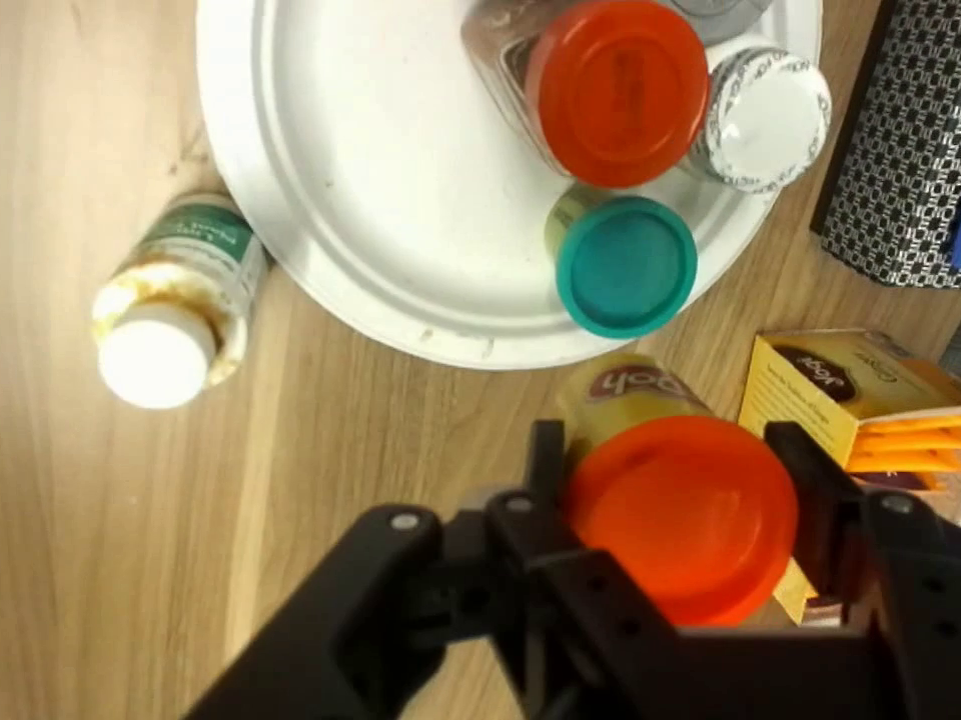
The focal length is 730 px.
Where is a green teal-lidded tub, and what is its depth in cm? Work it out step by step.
Location: (627, 268)
Edge pixels: (556, 267), (697, 267)
Apparent size = 697 − 556 = 141 px
Actual size ≈ 5.1 cm
Depth = focal length × actual size ÷ apparent size = 730 × 5.1 ÷ 141 = 26.4 cm
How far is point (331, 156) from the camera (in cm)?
26.8
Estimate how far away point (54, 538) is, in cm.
32.2
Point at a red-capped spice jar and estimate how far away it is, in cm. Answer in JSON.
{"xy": [619, 91], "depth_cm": 17.4}
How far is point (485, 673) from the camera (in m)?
0.423
